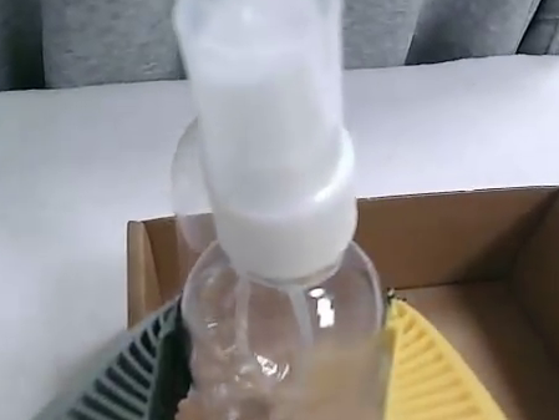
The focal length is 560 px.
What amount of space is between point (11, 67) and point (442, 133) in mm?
301

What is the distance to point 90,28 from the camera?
37.5 cm

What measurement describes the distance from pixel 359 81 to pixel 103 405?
1.268ft

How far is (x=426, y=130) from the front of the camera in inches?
15.63

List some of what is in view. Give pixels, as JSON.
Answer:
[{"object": "cardboard box", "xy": [469, 243]}, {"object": "clear bottle", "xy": [265, 180]}]

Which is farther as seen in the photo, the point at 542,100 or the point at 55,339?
the point at 542,100

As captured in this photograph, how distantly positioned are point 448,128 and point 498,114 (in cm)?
4.6

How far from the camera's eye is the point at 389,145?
1.254ft

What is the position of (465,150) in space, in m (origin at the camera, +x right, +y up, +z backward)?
(0.123, 0.039, -0.383)

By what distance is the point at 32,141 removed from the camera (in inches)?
13.87

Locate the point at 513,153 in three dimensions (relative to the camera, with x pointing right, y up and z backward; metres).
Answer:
(0.155, 0.037, -0.383)

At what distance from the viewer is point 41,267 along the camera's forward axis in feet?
0.906

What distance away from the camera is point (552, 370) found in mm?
251

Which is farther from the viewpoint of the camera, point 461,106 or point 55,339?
point 461,106

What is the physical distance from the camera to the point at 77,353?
245mm

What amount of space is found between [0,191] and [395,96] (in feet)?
0.912

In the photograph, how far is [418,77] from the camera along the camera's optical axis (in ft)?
1.472

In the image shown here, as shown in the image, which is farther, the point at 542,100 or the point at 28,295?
the point at 542,100
